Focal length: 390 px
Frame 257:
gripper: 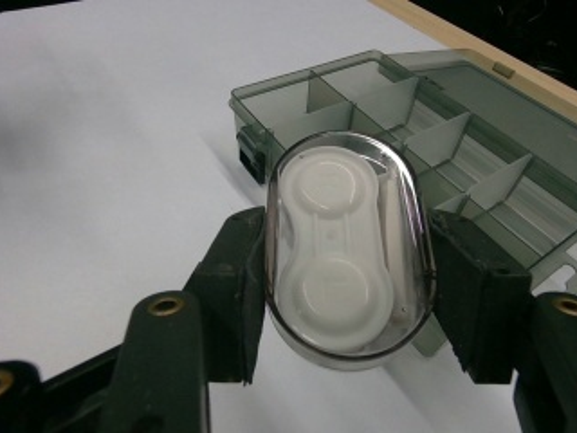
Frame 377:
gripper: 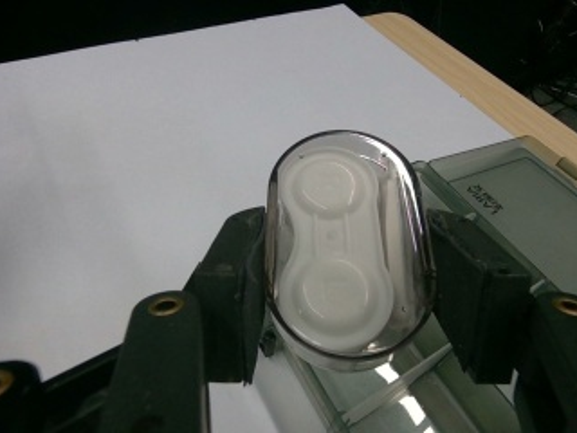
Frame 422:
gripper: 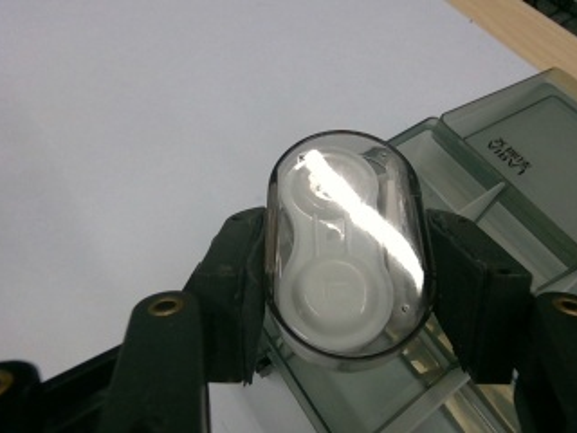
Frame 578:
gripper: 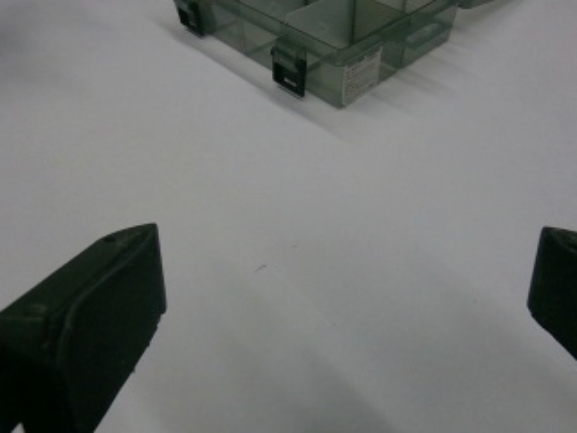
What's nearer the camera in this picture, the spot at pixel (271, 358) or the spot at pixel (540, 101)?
the spot at pixel (271, 358)

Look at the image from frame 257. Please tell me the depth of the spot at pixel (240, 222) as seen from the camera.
9.0 centimeters

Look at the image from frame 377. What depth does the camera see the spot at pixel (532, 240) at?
24.6 centimeters

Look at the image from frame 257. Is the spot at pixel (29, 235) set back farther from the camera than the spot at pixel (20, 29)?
no

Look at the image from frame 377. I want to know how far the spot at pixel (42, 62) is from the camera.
35.4 centimeters

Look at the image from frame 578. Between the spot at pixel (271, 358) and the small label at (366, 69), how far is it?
17.9 centimeters

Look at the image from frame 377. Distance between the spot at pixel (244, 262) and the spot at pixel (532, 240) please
24.1 centimeters

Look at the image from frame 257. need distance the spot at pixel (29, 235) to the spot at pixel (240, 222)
19.1 centimeters

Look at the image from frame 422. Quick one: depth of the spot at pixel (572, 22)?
138.8 centimeters

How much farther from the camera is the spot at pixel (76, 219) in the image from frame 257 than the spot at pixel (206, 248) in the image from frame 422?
3.3 centimeters

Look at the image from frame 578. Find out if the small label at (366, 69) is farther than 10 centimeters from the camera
yes

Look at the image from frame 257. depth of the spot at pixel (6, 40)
36.5 centimeters

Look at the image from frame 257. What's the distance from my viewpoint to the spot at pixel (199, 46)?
37.7 centimeters

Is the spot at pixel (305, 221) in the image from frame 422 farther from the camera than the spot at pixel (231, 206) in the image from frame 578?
no

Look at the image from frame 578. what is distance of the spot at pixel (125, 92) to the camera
27.5 centimeters

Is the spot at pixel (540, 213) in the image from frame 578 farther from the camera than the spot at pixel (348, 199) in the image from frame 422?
yes

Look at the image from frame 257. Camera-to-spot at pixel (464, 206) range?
20.5 centimeters

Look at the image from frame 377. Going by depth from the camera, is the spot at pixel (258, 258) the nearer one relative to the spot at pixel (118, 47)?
yes

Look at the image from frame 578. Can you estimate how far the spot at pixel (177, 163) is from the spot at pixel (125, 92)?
8.7 centimeters

